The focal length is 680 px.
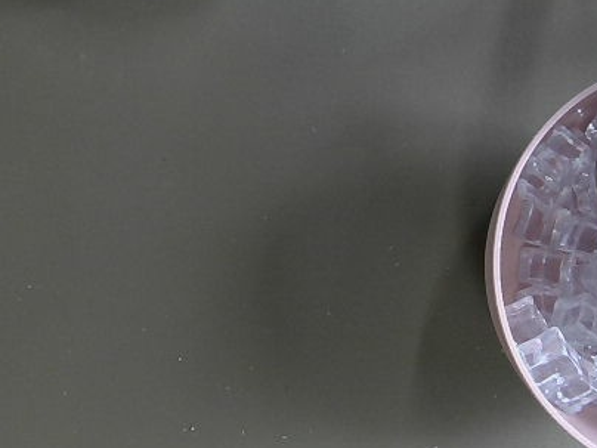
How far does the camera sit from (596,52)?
41.8 cm

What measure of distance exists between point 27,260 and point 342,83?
0.21 m

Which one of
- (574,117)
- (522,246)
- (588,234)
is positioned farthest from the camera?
(522,246)

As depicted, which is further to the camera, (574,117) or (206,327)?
(206,327)

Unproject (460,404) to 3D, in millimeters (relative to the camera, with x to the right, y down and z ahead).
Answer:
(95, 106, 393)

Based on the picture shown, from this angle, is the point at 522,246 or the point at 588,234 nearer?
the point at 588,234

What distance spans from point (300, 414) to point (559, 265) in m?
0.17

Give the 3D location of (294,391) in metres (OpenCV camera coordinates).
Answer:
(-0.002, 0.096, 0.392)

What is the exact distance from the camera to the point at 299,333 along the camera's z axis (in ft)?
1.30

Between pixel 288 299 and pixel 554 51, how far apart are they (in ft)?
0.74

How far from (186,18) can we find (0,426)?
25.2cm

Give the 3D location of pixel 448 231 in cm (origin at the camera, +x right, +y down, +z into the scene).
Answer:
(9.0, 0.4, 40.3)

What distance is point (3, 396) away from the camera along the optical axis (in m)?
0.39

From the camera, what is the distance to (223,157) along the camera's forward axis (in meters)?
0.40

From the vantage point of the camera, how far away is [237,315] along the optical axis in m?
0.40

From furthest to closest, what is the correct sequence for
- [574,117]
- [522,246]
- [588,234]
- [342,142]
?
1. [342,142]
2. [522,246]
3. [588,234]
4. [574,117]

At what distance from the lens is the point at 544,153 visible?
344 mm

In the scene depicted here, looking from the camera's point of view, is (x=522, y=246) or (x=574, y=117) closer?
(x=574, y=117)

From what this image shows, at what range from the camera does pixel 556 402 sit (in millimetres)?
331

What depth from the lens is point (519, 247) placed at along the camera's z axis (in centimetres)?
38.2

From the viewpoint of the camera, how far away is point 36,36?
408 mm

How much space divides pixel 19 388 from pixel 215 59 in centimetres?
21.5

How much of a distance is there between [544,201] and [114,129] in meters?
0.25
